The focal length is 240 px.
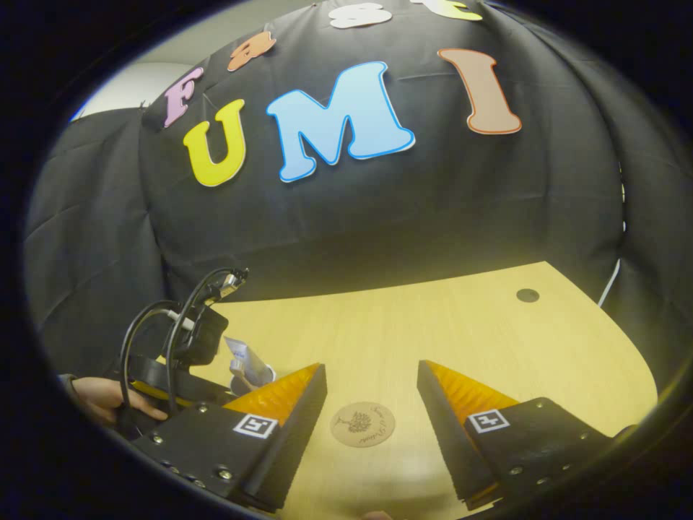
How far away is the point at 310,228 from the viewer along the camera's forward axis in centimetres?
59.6

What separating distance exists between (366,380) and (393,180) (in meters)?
0.444

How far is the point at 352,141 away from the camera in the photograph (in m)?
0.461

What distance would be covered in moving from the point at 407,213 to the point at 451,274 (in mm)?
206

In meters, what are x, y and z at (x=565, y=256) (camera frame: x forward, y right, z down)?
(0.402, 0.565, -0.017)

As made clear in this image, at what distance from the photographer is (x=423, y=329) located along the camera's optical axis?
38.2cm

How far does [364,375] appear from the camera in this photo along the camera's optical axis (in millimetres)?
309

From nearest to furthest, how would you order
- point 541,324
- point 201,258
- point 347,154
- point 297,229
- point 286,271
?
point 541,324
point 347,154
point 297,229
point 286,271
point 201,258

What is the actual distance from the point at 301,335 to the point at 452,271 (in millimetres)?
399

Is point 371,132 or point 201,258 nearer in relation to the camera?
point 371,132

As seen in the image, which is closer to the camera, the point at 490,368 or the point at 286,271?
the point at 490,368

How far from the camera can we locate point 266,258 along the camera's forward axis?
2.237 ft

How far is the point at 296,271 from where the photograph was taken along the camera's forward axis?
0.666 m

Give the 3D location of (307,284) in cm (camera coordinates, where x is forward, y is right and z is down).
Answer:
(67.3, -11.4, 8.0)

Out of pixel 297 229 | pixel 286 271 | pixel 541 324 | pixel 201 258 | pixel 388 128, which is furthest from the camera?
pixel 201 258

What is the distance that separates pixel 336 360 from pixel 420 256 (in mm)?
338

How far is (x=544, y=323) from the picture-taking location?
0.273m

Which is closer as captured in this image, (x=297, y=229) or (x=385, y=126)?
(x=385, y=126)

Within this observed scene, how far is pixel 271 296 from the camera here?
0.739m

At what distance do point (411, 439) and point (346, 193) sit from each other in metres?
0.541

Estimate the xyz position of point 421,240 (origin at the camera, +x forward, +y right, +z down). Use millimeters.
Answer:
(523, 174, -54)

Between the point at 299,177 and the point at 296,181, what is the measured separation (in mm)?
15

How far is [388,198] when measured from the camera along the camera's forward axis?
0.502 m
